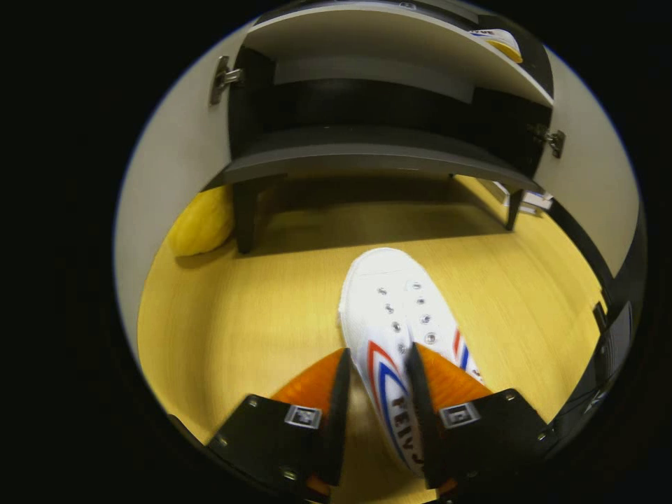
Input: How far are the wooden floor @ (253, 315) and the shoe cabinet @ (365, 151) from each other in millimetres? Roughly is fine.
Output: 191
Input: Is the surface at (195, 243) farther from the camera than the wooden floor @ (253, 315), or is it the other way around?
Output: surface at (195, 243)
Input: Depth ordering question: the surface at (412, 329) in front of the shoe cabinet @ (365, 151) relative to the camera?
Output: Yes
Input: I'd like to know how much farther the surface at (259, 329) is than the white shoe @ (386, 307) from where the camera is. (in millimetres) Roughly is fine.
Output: 25
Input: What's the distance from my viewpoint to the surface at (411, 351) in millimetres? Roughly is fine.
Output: 124
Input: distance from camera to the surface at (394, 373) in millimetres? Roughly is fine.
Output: 114
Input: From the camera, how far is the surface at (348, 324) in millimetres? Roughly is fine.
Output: 152
